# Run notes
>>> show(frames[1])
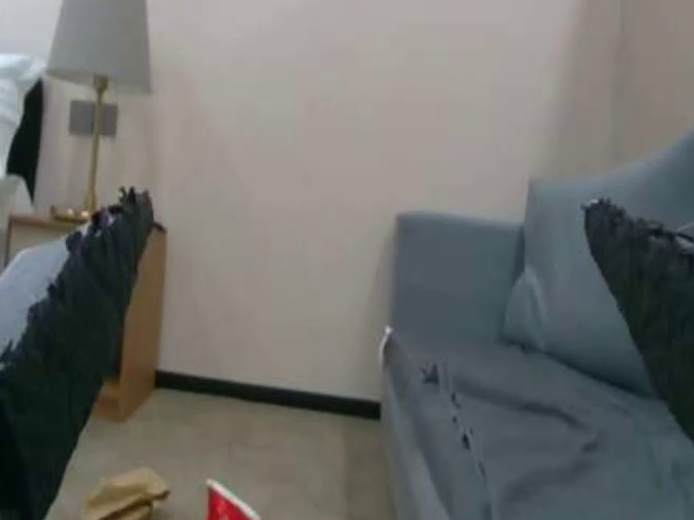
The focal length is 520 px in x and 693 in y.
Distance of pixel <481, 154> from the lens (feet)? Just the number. 6.3
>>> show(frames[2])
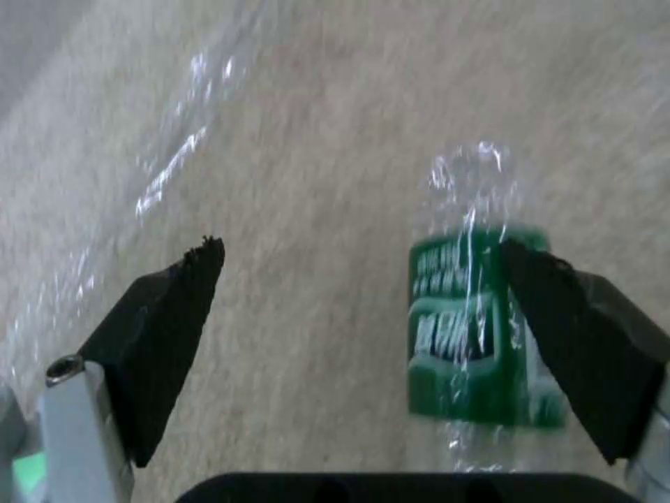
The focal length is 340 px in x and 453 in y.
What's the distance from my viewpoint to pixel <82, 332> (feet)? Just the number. 0.9
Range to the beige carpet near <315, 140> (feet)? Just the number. 0.8
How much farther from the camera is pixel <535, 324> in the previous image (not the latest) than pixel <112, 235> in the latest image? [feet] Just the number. 4.1
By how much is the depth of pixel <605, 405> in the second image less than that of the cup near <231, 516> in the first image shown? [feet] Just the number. 3.2
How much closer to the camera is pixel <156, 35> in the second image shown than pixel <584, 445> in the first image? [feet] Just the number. 1.8
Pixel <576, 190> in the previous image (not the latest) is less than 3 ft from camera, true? no
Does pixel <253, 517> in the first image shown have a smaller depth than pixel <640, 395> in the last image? no
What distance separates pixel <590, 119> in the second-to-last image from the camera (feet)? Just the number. 6.3
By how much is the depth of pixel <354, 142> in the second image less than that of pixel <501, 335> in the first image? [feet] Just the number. 4.9
